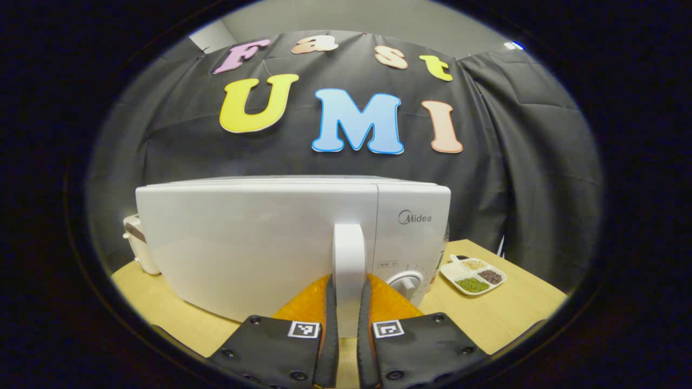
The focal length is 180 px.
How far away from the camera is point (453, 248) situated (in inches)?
20.84

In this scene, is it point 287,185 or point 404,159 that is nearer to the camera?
point 287,185

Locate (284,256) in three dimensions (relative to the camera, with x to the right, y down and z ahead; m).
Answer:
(-0.057, 0.063, 0.145)

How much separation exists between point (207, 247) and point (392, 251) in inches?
7.66

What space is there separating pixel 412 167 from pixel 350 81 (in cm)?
52.3

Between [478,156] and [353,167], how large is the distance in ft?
2.178

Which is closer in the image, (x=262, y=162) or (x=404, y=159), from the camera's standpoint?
(x=262, y=162)

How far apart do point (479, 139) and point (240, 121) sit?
115.6 cm

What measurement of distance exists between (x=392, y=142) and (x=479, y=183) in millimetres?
509

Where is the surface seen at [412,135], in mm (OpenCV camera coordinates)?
(285, -300, 666)

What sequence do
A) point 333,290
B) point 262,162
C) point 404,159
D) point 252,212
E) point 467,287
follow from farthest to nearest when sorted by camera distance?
1. point 404,159
2. point 262,162
3. point 467,287
4. point 252,212
5. point 333,290

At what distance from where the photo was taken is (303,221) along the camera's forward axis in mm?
143

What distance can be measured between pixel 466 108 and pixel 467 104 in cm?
5.1

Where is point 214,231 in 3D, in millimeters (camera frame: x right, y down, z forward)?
(-130, 39, 133)

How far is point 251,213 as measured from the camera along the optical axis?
0.135m

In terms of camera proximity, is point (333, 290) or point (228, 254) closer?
point (333, 290)

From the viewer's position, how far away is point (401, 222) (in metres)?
0.154

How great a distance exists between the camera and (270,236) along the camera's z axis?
0.141 meters

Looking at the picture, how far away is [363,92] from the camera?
0.635m

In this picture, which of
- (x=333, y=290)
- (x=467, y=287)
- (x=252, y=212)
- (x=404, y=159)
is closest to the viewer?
(x=333, y=290)

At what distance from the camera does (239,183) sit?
13.7 cm

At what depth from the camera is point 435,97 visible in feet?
2.235

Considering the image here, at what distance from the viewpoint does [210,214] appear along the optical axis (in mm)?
130
